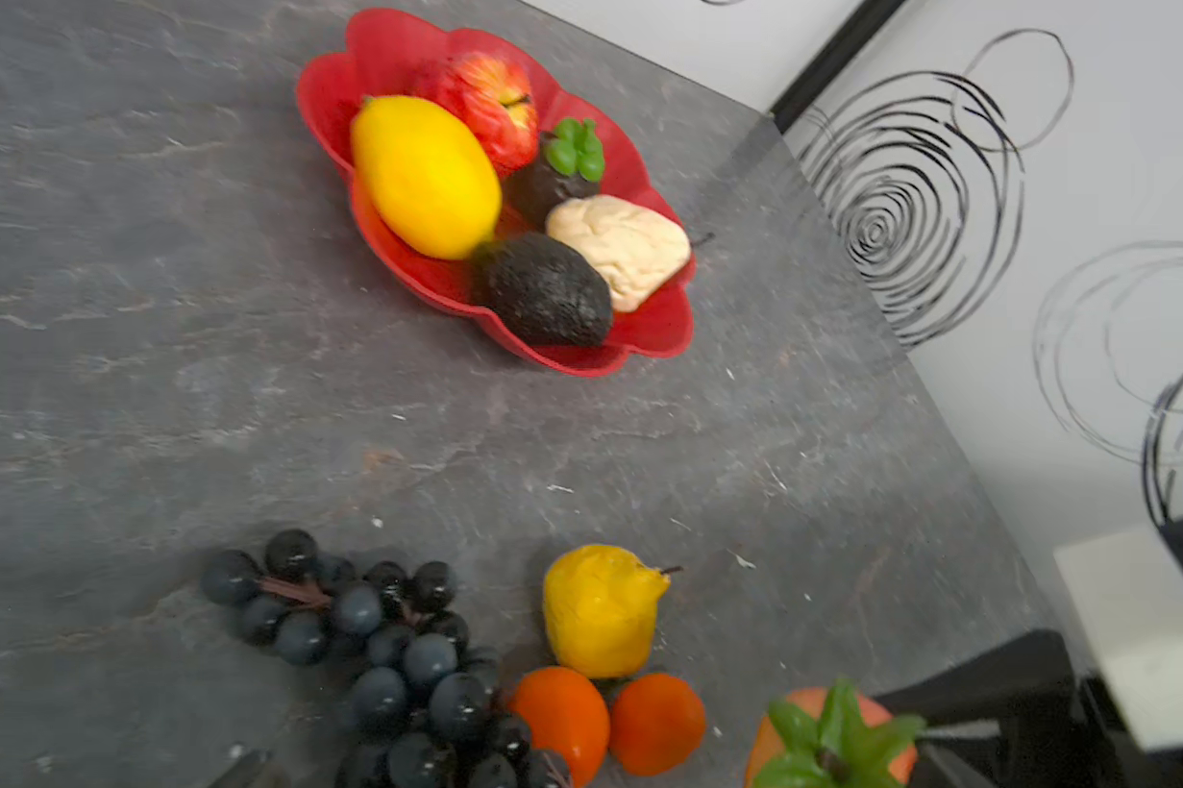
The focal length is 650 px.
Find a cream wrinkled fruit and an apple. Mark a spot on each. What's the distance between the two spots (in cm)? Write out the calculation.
Cream wrinkled fruit: at (636, 247), depth ≈ 38.6 cm
Apple: at (476, 86), depth ≈ 35.8 cm
Gap in the image plane ≈ 11.9 cm
Depth gap = 38.6 - 35.8 = 2.8 cm
Distance = sqrt(gap in the image plane^2 + depth gap^2) = sqrt(11.9^2 + 2.8^2) = 12.2 cm
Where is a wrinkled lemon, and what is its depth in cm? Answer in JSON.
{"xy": [425, 167], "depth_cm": 32.6}
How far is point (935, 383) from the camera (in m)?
0.769
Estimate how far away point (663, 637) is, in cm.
34.1
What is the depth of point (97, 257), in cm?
26.7
